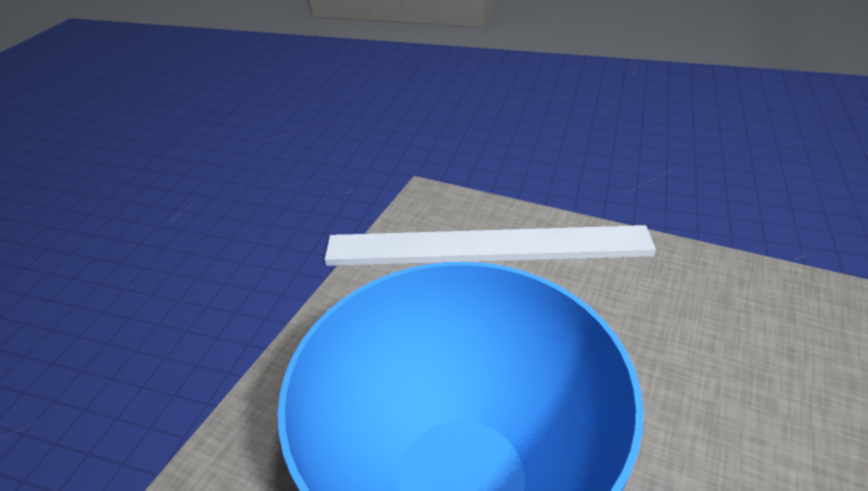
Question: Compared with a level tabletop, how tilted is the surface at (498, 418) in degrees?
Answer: about 44°

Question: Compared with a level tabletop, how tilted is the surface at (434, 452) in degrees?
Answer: about 0°

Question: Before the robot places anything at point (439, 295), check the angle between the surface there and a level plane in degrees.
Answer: about 80°

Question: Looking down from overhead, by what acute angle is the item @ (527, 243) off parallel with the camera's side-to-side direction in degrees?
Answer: about 1°

